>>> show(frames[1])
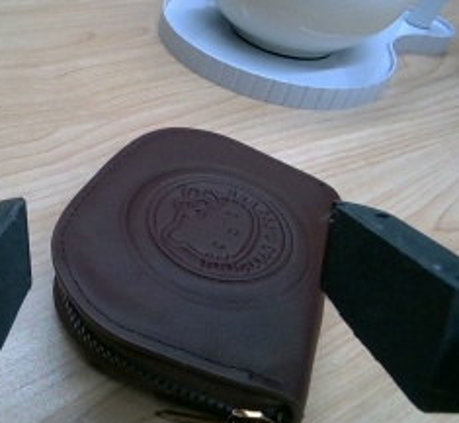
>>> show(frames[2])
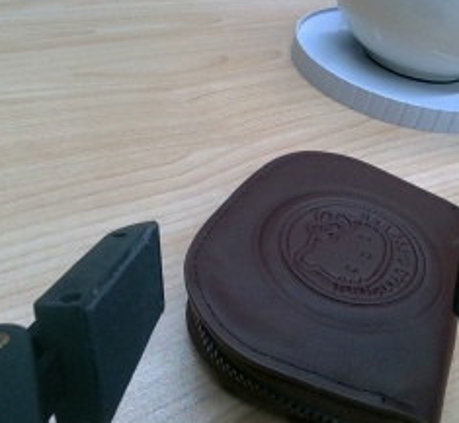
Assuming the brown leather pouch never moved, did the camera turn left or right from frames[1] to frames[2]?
left
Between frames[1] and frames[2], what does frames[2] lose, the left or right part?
right
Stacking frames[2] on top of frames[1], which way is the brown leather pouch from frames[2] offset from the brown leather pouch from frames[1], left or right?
right
